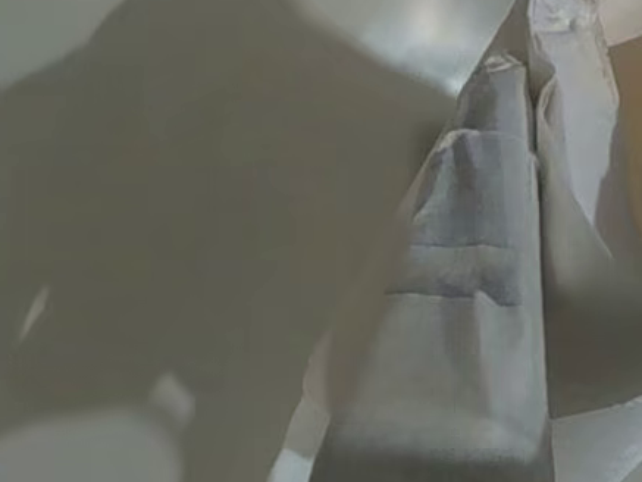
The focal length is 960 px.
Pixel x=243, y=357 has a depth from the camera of 25.4 cm.
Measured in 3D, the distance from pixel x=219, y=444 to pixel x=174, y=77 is 9.2 cm.
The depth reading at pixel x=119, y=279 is 24.4 cm.
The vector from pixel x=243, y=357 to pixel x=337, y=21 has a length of 8.9 cm.
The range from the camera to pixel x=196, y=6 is 24.0 cm.
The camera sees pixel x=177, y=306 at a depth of 24.8 cm.
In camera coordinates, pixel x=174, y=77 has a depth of 24.1 cm.
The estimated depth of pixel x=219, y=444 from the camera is 25.5 cm.
